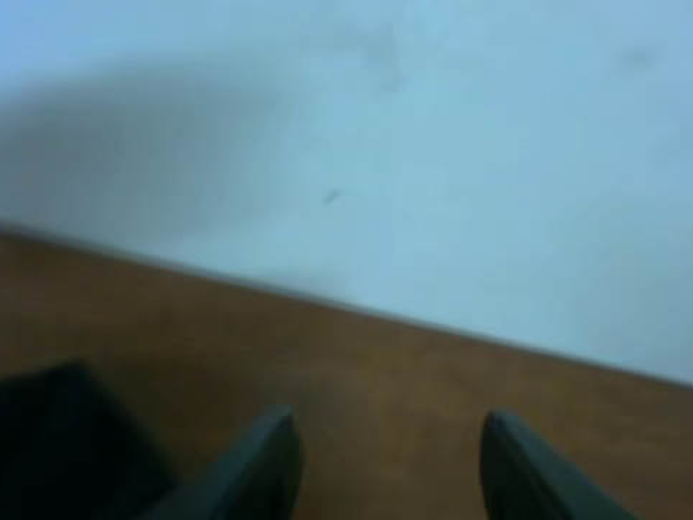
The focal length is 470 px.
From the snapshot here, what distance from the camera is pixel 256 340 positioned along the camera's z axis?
17.0 cm

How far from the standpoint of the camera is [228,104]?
0.13 metres

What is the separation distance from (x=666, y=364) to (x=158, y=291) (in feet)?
0.68

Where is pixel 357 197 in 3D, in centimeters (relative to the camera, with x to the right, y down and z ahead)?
(0.4, -1.9, 14.3)

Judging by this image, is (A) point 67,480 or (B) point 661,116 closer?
(B) point 661,116

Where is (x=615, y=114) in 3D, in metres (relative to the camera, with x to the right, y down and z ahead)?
(0.070, -0.038, 0.116)

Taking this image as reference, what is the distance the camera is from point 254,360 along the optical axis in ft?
0.54

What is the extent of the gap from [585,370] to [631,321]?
0.03m

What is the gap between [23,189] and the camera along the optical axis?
0.16 meters

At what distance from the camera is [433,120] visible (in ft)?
0.40

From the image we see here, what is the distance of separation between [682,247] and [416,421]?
0.346ft

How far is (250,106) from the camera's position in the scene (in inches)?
5.01

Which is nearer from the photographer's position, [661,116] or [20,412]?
[661,116]

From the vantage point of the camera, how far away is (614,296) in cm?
16.1

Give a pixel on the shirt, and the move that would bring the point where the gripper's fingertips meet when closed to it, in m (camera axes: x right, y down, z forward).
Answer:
(29, 448), offset (-0.098, 0.019, 0.047)

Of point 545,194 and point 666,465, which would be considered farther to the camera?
point 666,465

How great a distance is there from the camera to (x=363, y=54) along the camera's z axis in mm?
115

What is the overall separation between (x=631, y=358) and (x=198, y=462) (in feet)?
0.56
